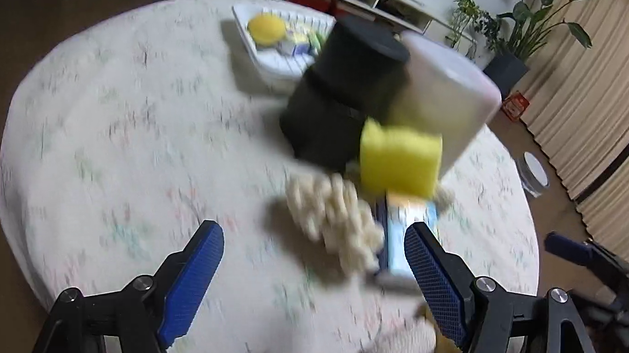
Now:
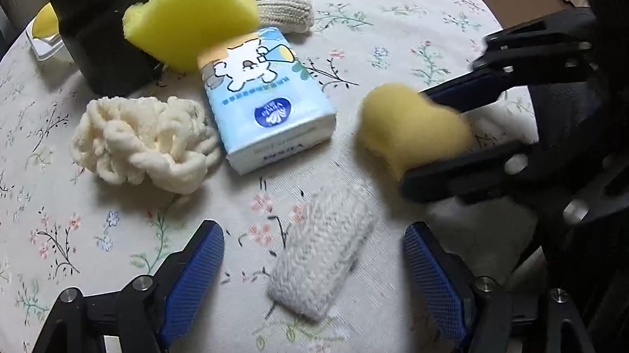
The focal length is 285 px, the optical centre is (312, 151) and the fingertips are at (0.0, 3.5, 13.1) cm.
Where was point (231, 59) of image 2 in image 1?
[409, 211]
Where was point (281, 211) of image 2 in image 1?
[384, 317]
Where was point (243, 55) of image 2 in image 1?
[416, 214]
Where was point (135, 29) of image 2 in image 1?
[371, 144]
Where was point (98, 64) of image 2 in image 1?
[316, 129]
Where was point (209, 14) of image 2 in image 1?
[417, 176]
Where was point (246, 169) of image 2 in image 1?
[382, 281]
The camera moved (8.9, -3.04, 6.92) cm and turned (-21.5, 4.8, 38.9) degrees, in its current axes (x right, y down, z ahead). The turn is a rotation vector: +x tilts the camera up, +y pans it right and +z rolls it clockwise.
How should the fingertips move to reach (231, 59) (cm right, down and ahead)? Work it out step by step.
Same point in image 1: (409, 211)
Lens distortion: too large to triangulate
Depth ~ 14.1 cm
Right of the camera ~ -4.3 cm
Down from the camera ~ -4.9 cm
Offset = (right, down, depth) - fingertips = (-4.3, -4.9, 14.1) - (0.0, 3.5, 13.1) = (-4.3, -8.4, 1.0) cm
If I closed now, would that point be between the fingertips? no
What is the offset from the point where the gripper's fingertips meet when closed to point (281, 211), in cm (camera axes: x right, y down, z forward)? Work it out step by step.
Same point in image 1: (384, 317)
Lens distortion: too large to triangulate
Depth ~ 12.8 cm
Right of the camera = (x - centre x) * depth / focal length = (281 - 312) * 12.8 / 285 = -1.4 cm
Down from the camera = (y - centre y) * depth / focal length = (211 - 151) * 12.8 / 285 = 2.7 cm
Offset = (right, down, depth) - fingertips = (-1.4, 2.7, 12.8) - (0.0, 3.5, 13.1) = (-1.4, -0.8, -0.3) cm
If I closed now, would that point be between the fingertips? yes
